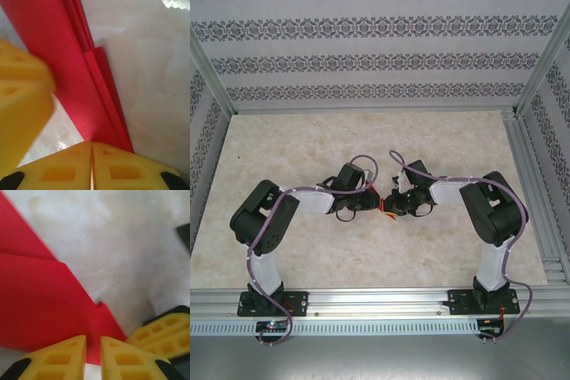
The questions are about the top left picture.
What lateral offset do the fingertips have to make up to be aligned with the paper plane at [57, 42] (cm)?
1.5 cm left

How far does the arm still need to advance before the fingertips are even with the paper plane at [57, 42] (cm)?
0.8 cm

